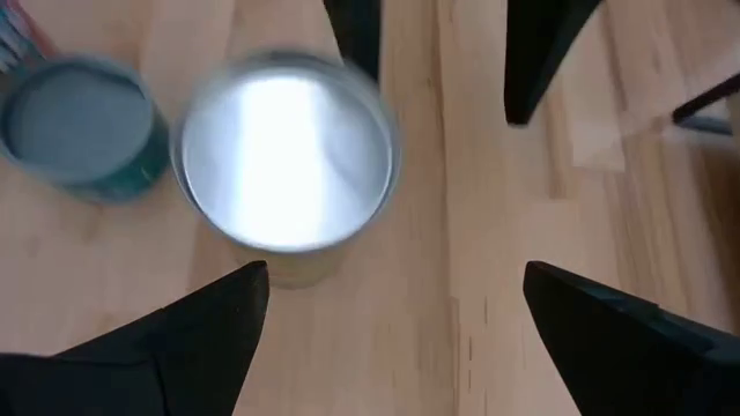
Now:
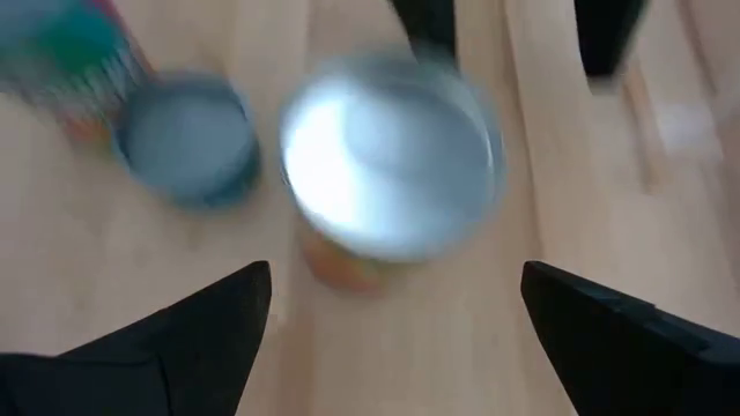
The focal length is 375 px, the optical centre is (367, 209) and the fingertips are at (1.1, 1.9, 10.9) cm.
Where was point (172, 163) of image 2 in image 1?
[63, 151]
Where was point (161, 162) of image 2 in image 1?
[51, 150]
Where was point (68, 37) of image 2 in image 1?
out of view
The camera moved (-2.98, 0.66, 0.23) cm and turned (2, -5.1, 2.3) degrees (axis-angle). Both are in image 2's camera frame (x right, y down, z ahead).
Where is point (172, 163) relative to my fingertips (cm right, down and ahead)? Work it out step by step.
In image 1: (63, 151)
Lens distortion: small
Corrected for the turn = (63, 151) rotated by (-2, 5.1, -2.3) degrees = (114, 178)
Parallax in x = 114 - 172 = -58 px
Pixels from centre = 114 - 367 = -253 px
Depth = (focal length × move right - pixels from centre × move ahead) / parallax = (375 × (-2.98) - (-253) × 0.23) / (-58) = (-1117.5 - (-58.19)) / (-58) = -1059.31 / (-58) = 18.3 cm
Right of the camera = (x - centre x) × depth / focal length = (172 - 367) × 18.3 / 375 = -9.5 cm
Down from the camera = (y - centre y) × depth / focal length = (163 - 209) × 18.3 / 375 = -2.2 cm
From the fingertips = (right, down, depth) - fingertips = (-9.5, -2.2, 18.3) - (1.1, 1.9, 10.9) = (-10.6, -4.1, 7.4) cm
Is that point where the fingertips would close? no
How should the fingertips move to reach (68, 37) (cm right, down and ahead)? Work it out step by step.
In image 1: out of view, so can't triangulate
Depth by eye ≈ 14.8 cm
Right of the camera ≈ -12.0 cm
Down from the camera ≈ -6.9 cm
From the fingertips = (right, down, depth) - fingertips = (-12.0, -6.9, 14.8) - (1.1, 1.9, 10.9) = (-13.1, -8.8, 3.9) cm
Is that point where the fingertips would close? no
